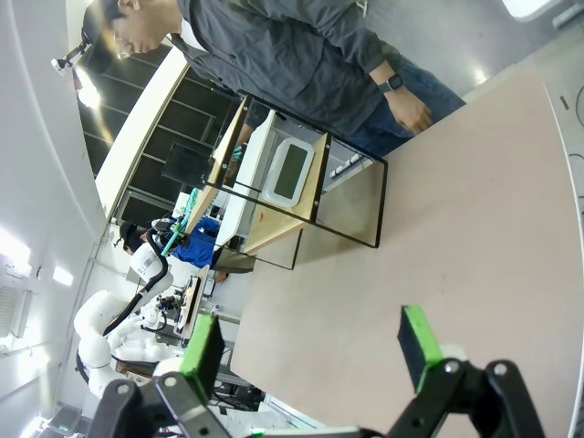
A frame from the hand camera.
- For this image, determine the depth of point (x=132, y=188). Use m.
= 4.79
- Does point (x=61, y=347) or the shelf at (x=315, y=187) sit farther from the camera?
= point (x=61, y=347)
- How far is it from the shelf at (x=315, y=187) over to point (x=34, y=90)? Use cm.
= 224
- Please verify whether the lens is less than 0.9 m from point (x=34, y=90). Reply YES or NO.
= NO.
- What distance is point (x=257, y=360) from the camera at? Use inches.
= 39
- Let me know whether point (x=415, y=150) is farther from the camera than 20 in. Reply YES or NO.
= YES.
